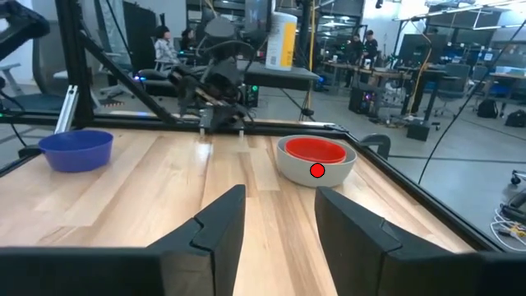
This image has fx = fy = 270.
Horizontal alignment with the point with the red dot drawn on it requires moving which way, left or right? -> I'd say right.
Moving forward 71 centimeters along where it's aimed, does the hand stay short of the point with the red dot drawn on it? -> No.
